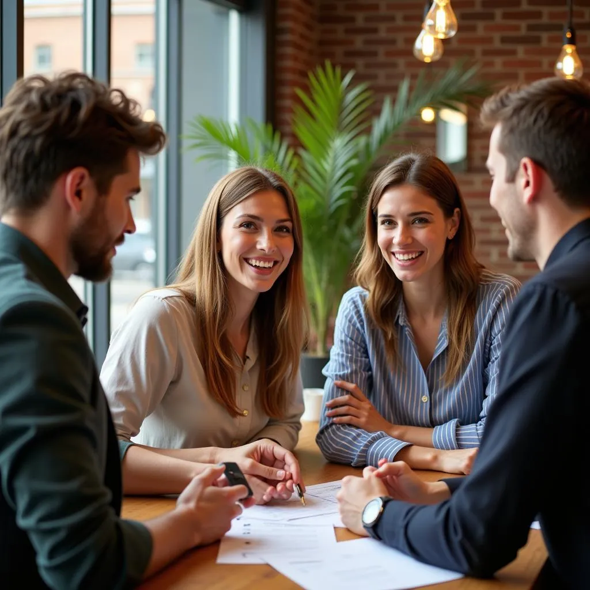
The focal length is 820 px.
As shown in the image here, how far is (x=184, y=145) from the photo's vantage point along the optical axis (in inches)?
193

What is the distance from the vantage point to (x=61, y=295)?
4.11ft

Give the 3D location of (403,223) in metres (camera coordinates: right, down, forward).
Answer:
(0.32, -0.21, 2.43)

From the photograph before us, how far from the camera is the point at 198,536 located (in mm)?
1468

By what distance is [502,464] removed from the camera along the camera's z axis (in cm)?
128

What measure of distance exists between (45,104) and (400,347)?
1458mm

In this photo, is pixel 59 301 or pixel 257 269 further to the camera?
pixel 257 269

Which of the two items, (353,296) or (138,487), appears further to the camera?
(353,296)

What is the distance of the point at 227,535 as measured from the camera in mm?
1571

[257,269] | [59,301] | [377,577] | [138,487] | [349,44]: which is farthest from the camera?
[349,44]

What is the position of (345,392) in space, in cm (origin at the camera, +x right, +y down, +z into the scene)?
(14, 28, 233)

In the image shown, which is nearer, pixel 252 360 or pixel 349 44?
pixel 252 360

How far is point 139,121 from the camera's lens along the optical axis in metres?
1.33

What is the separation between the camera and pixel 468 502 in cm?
132

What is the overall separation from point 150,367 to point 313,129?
8.48 ft

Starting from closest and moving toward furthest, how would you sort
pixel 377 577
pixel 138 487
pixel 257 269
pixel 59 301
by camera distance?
pixel 59 301, pixel 377 577, pixel 138 487, pixel 257 269

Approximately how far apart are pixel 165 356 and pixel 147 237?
2.90m

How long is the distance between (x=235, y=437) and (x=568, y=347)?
113 centimetres

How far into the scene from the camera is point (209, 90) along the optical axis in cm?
516

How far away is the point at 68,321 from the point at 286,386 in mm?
1222

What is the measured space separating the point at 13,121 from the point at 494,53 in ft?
15.6

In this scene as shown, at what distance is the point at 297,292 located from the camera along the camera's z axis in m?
2.36

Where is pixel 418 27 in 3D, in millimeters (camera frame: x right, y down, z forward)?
(826, -1793, 5508)
